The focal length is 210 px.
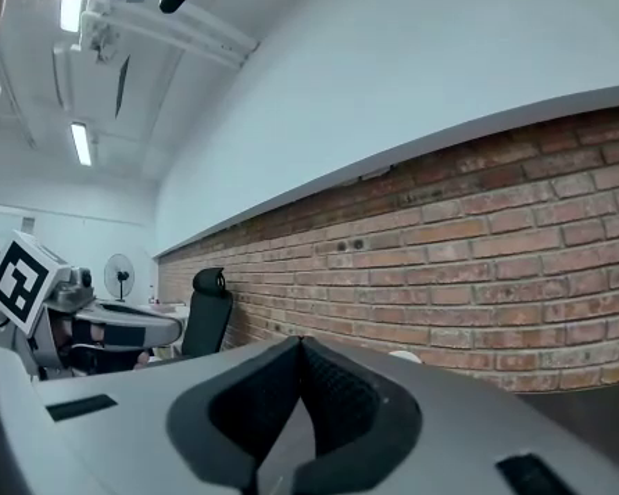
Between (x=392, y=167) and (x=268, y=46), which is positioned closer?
(x=392, y=167)

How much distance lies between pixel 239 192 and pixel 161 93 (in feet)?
7.174

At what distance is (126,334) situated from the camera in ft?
0.493

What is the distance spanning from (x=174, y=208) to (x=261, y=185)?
78.81 inches

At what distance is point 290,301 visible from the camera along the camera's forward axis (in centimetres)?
93.5

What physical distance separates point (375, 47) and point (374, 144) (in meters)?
0.398

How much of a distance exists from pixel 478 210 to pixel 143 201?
16.385 ft

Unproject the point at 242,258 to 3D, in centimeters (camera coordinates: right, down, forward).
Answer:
(-42.2, 7.3, 127.9)

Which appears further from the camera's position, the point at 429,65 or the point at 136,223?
the point at 136,223

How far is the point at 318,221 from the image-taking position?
33.71 inches

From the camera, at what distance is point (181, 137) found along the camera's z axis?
2.640m

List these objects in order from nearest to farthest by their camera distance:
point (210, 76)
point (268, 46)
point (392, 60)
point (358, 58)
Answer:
point (392, 60) < point (358, 58) < point (268, 46) < point (210, 76)

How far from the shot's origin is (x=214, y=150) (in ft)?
4.757

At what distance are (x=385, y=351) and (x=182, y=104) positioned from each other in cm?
312.1

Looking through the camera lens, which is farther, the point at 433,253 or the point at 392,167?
the point at 392,167

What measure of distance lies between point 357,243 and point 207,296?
1039 mm

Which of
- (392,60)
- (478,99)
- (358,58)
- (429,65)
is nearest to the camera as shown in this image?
(478,99)

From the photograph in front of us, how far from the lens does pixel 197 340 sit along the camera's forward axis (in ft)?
3.763

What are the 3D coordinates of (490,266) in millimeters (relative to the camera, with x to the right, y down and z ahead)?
(462, 57, 439)

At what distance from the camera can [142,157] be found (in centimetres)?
295.8

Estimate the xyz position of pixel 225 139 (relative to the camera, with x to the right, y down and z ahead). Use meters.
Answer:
(-0.598, -0.762, 1.310)

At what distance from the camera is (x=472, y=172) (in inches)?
18.55

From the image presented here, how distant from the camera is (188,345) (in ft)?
3.907
